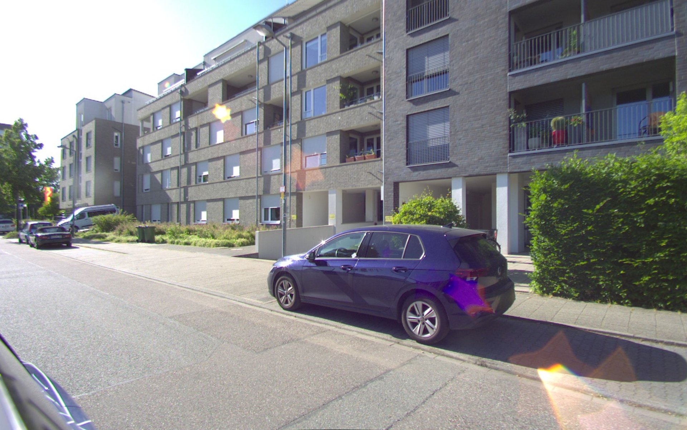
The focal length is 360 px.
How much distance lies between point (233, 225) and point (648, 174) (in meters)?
21.2

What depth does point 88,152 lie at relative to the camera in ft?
140

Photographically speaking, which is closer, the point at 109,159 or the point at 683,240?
the point at 683,240

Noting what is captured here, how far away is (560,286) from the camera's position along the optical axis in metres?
6.87

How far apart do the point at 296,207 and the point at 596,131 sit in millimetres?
14704

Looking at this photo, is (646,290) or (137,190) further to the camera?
(137,190)

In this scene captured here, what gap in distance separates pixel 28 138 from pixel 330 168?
29.4 m

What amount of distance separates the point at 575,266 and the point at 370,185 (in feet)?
37.8

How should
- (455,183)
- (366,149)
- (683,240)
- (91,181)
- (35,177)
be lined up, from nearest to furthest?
(683,240) → (455,183) → (366,149) → (35,177) → (91,181)

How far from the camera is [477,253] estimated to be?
446 centimetres

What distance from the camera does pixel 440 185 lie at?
1850 cm

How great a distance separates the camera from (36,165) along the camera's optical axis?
1312 inches

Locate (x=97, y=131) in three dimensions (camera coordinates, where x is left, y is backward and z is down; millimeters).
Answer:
(27861, -41267, -9234)

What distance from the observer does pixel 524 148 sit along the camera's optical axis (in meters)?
12.9

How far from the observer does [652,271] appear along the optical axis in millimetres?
5920

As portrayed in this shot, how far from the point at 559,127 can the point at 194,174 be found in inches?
1022

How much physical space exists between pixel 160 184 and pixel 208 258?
22597mm

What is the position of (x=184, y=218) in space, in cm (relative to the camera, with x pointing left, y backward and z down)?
(1309, -3042, 34)

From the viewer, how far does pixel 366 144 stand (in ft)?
67.7

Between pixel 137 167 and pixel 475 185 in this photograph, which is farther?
pixel 137 167

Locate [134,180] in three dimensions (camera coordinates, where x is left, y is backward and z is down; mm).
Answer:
(25205, -44130, -3976)

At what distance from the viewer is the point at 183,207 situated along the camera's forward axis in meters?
30.8

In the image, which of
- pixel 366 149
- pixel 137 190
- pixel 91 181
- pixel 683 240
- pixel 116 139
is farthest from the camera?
pixel 116 139
